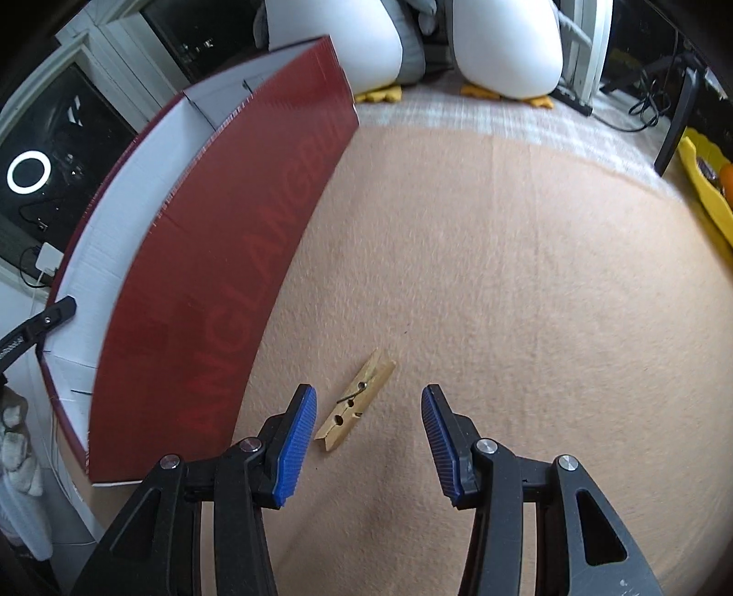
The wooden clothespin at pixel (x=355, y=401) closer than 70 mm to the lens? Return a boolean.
False
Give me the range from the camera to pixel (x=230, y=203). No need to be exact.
121 mm.
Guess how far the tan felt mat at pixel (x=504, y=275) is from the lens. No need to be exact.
155 mm.
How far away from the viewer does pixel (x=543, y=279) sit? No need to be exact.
149 mm.
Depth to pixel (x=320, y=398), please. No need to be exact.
156 mm.
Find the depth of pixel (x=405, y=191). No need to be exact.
189 mm.
